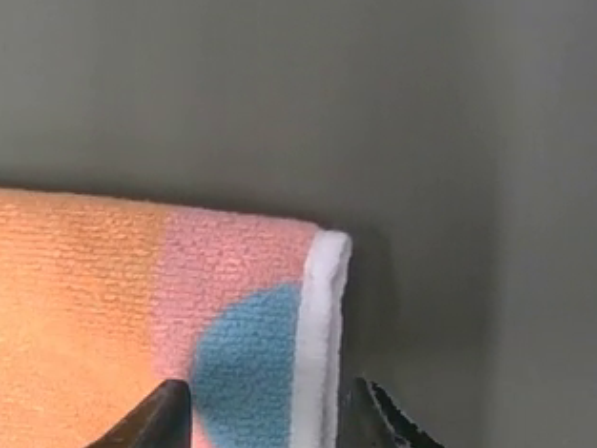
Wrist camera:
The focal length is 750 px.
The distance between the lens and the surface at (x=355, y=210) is 15.7 centimetres.
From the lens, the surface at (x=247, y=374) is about 15.0 centimetres away.
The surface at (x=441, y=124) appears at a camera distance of 15.2 centimetres.
